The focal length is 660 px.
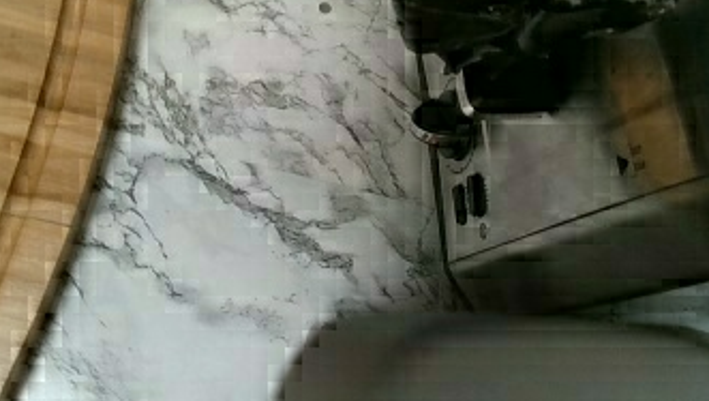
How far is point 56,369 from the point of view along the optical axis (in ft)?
0.84

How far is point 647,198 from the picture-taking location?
164 mm

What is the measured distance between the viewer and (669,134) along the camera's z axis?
160 mm

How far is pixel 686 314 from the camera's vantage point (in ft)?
1.08

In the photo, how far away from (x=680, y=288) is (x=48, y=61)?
0.786 ft

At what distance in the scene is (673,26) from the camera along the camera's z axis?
6.33 inches

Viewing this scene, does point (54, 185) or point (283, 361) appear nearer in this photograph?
point (54, 185)

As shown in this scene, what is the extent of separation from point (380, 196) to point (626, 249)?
141mm

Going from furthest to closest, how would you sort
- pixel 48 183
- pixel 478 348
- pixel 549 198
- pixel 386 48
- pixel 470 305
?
pixel 386 48 > pixel 470 305 > pixel 48 183 > pixel 549 198 > pixel 478 348

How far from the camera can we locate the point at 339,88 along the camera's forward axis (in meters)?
0.31

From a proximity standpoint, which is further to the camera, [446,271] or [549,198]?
[446,271]

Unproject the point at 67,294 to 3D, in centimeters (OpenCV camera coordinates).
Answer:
(-11.3, 3.7, 26.2)

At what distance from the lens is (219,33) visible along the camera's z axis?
30.2 cm

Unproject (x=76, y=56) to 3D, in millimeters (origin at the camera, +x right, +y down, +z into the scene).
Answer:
(-112, -58, 266)

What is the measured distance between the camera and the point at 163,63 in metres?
0.29

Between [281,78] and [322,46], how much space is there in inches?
1.04

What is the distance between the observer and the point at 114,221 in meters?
0.27

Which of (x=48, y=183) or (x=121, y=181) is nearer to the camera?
(x=48, y=183)

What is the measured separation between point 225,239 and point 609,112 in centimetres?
16.8

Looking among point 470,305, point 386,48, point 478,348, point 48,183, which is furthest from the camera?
point 386,48

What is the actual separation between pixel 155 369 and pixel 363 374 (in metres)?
0.22

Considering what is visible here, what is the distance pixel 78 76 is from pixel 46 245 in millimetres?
69

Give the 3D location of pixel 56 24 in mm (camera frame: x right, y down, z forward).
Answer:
(-120, -71, 267)
